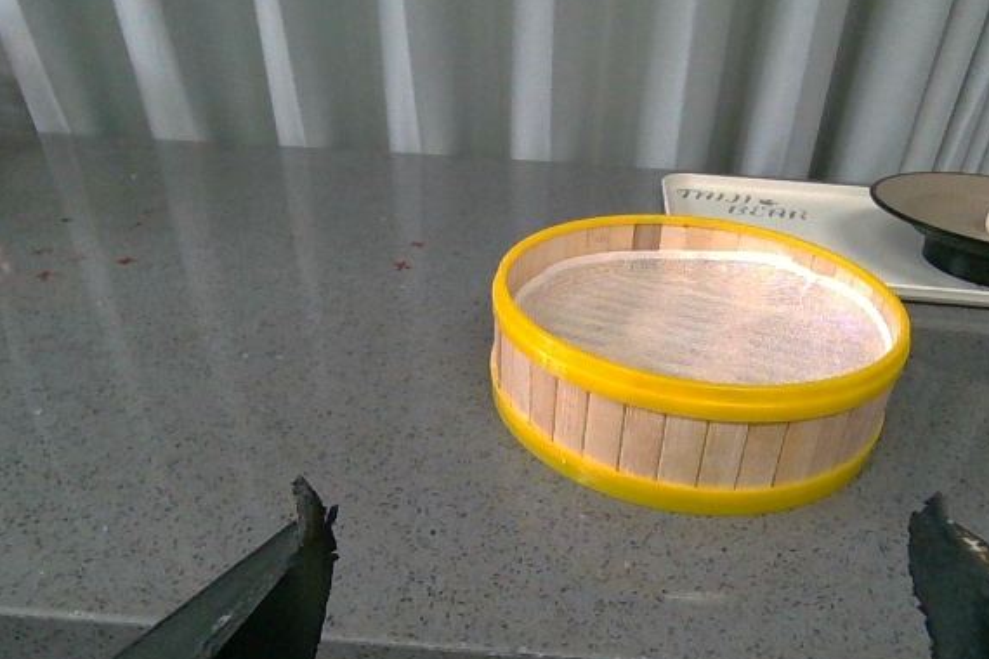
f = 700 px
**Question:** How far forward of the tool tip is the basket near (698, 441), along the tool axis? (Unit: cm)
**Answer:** Only counting the approach direction, the basket near (698, 441) is forward of the fingertip plane by 16.6 cm.

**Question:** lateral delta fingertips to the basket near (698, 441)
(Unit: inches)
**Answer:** The lateral move that lines the hand up with the basket near (698, 441) is 2.1 in to the right.

